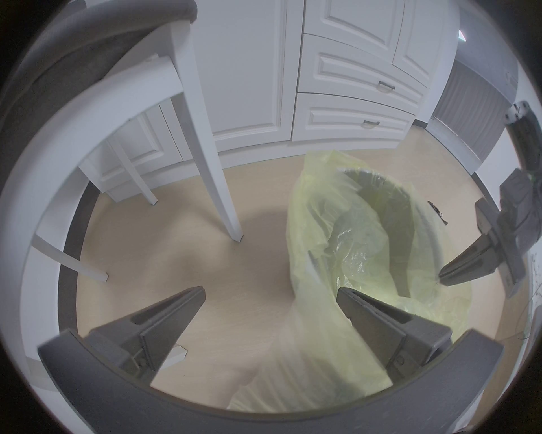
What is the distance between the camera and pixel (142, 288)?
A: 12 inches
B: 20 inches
A
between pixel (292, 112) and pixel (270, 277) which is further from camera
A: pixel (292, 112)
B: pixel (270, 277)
A
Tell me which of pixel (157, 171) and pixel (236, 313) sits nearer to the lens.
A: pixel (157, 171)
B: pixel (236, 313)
B
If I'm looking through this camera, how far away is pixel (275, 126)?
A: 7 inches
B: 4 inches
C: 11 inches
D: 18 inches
D
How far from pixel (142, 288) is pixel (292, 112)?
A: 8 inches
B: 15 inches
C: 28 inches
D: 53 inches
C
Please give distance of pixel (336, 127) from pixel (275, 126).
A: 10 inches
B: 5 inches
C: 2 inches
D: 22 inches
A
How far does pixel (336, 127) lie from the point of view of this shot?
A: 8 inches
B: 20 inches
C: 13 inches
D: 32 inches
B
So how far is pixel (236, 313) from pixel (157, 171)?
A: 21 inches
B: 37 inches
A
